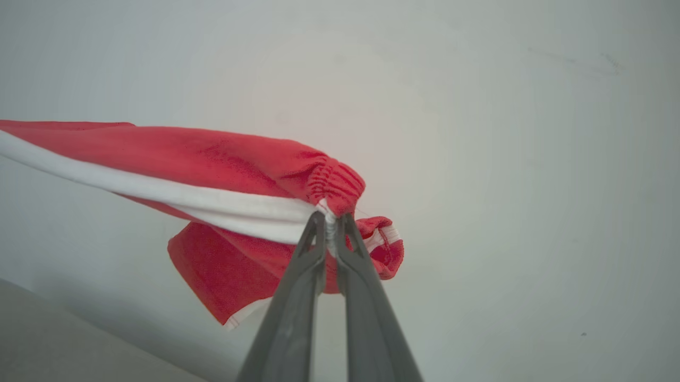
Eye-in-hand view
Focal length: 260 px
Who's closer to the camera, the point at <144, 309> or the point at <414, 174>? The point at <414, 174> is closest.
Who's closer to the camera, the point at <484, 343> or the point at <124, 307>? The point at <484, 343> is closest.
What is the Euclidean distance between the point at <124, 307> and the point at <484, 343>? That's roughly 26.0 in.
